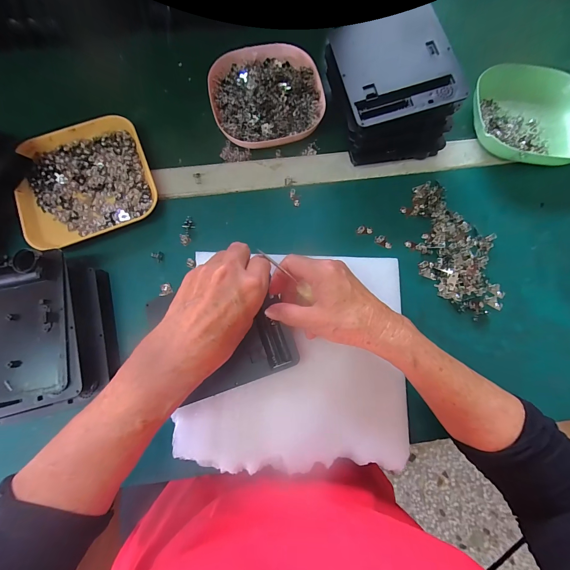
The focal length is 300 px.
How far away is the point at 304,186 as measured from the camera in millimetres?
359

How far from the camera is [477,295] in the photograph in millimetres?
336

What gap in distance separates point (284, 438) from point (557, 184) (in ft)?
1.434

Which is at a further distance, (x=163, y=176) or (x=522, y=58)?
(x=522, y=58)

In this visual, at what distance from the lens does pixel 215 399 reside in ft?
0.991

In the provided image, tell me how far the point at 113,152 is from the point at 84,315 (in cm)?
19.8

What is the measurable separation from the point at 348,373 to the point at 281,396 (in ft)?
0.241

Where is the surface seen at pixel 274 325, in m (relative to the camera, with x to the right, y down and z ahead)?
(-0.011, 0.041, 0.308)

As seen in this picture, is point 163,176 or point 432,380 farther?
point 163,176

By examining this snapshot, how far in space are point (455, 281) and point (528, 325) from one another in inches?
3.84

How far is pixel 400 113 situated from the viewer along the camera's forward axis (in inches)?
11.74

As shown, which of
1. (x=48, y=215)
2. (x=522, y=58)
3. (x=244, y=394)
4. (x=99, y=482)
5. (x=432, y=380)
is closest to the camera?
(x=99, y=482)

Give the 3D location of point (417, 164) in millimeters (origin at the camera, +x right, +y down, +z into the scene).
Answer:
(164, -148, 369)

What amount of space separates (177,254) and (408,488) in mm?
1058

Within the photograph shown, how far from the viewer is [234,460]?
0.292 meters

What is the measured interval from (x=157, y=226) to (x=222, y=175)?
9.7 centimetres

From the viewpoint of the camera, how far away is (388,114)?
0.300 m

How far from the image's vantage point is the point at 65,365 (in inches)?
10.65

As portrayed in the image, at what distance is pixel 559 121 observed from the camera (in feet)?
1.241

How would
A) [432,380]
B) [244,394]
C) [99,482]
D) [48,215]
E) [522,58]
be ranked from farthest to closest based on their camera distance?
[522,58] → [48,215] → [244,394] → [432,380] → [99,482]

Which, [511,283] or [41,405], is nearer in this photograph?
[41,405]

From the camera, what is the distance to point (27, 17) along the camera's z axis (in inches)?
14.71

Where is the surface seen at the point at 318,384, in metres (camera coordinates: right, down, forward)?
(0.035, 0.104, 0.311)
